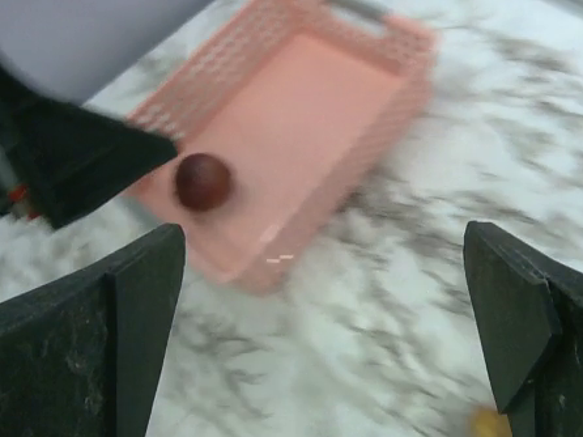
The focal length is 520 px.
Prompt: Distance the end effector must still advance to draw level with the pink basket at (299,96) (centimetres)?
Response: 34.6 cm

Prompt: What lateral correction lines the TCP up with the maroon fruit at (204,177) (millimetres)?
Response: 123 mm left

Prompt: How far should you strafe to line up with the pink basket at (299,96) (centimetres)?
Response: 4.1 cm left

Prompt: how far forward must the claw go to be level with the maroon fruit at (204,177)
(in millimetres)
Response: 221 mm

